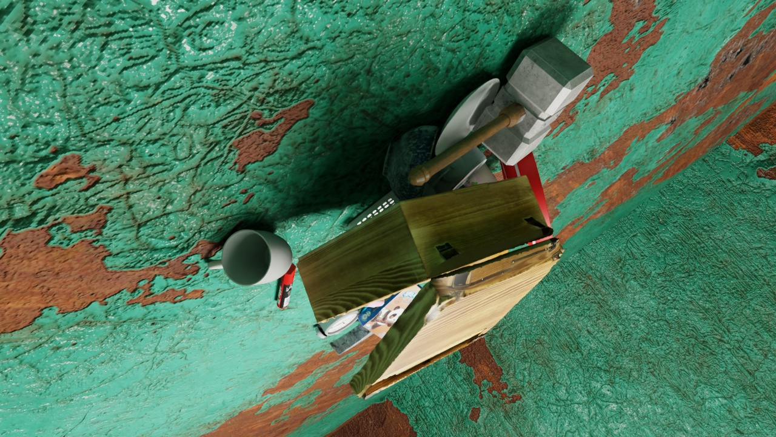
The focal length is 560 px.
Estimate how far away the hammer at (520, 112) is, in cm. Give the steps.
Edge pixels: (554, 37), (417, 185)
True size across the view ~ 26.2 cm
Apparent size = sqrt((554 - 417)**2 + (185 - 37)**2) = 202 px
Distance from the camera = focal length * true size / apparent size = 560 * 26.2 / 202 = 72.6 cm
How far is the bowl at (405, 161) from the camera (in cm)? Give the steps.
Edge pixels: (420, 125), (400, 200)
True size across the view ~ 10.4 cm
Apparent size = sqrt((420 - 400)**2 + (200 - 125)**2) = 78 px
Distance from the camera = focal length * true size / apparent size = 560 * 10.4 / 78 = 74.7 cm
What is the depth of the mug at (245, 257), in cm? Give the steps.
Edge pixels: (208, 263), (292, 263)
True size across the view ~ 11.2 cm
Apparent size = 292 - 208 = 84 px
Distance from the camera = focal length * true size / apparent size = 560 * 11.2 / 84 = 74.7 cm
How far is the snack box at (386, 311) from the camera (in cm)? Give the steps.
Edge pixels: (416, 285), (375, 335)
True size across the view ~ 14.7 cm
Apparent size = sqrt((416 - 375)**2 + (335 - 285)**2) = 65 px
Distance from the camera = focal length * true size / apparent size = 560 * 14.7 / 65 = 126.6 cm
